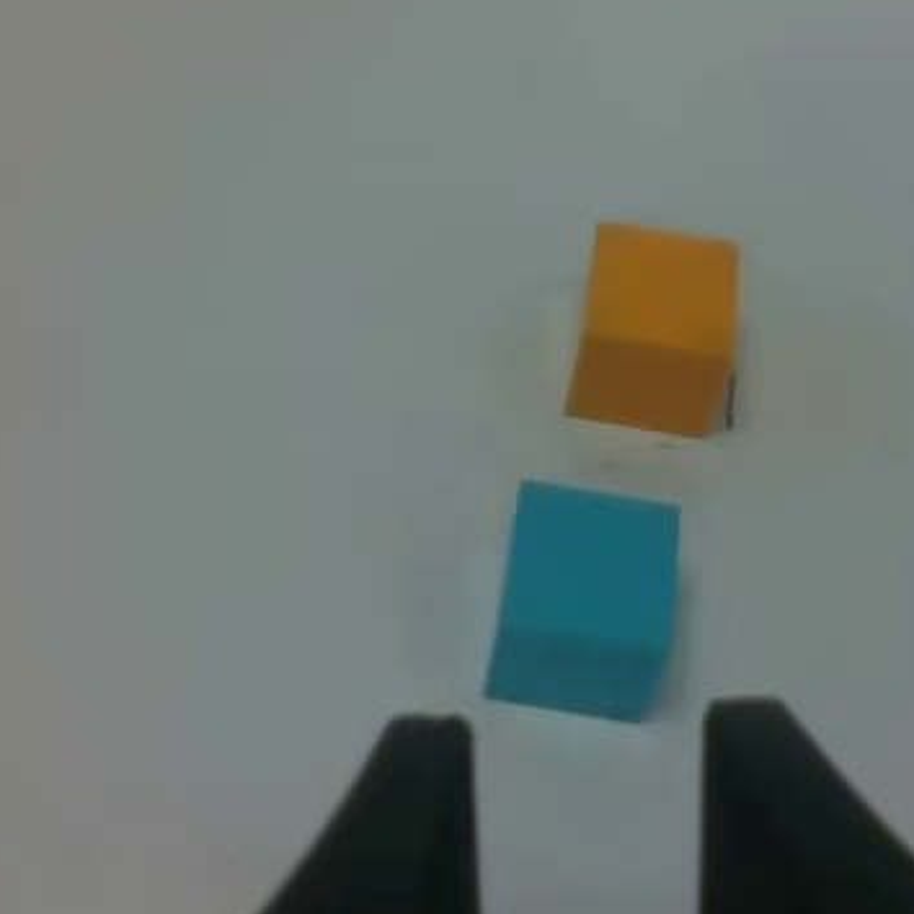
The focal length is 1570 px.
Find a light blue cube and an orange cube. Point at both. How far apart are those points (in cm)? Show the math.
Light blue cube: pixel (587, 597), depth: about 36.2 cm
Orange cube: pixel (659, 324), depth: about 41.1 cm
Difference in the image plane: about 6.8 cm
Depth difference = 41.1 - 36.2 = 4.9 cm
Total distance = sqrt(difference in the image plane^2 + depth difference^2) = sqrt(6.8^2 + 4.9^2) = 8.4 cm
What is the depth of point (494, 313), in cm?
45.3
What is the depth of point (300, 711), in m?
0.373
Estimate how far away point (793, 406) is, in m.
0.447
